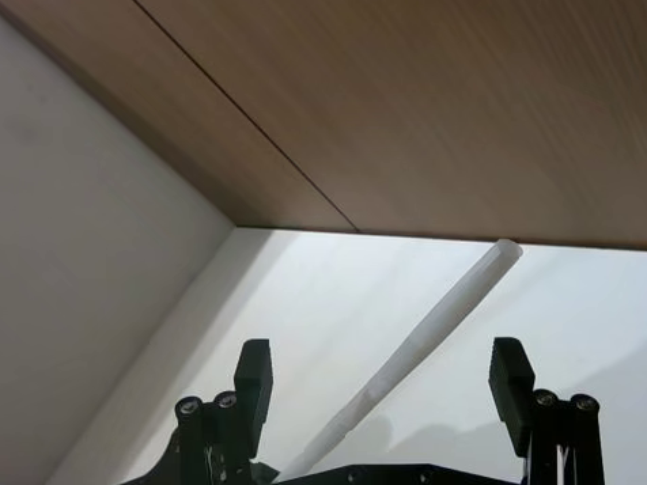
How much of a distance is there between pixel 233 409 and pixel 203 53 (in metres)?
0.446

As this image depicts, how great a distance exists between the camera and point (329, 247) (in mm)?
705

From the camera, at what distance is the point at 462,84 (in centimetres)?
36.1

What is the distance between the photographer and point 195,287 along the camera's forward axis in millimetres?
915

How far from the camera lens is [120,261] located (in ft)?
2.826

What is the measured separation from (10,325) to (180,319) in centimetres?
23.7

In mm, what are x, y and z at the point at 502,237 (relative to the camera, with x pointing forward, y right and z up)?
(498, 169, 5)

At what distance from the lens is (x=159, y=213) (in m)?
0.886

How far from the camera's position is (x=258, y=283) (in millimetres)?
770

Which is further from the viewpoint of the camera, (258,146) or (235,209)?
(235,209)

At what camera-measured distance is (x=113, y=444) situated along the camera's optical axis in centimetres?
76.1

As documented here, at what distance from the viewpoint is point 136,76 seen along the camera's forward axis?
2.155ft

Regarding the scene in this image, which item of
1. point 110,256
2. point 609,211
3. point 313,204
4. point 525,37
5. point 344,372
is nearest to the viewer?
point 525,37

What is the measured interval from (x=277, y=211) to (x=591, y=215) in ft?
1.537

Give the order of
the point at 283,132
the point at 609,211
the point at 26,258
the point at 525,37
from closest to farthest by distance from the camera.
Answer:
the point at 525,37 → the point at 609,211 → the point at 283,132 → the point at 26,258

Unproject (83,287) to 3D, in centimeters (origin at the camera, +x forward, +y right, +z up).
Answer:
(83.6, -36.8, -6.9)

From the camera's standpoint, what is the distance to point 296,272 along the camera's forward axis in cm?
71.9

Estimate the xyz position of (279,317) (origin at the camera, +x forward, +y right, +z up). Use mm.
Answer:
(680, -55, -94)

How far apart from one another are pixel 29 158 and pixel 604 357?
76.8 centimetres

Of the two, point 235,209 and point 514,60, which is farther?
point 235,209

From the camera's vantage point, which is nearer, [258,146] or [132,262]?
[258,146]

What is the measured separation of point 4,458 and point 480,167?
803mm

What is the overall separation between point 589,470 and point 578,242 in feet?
1.143
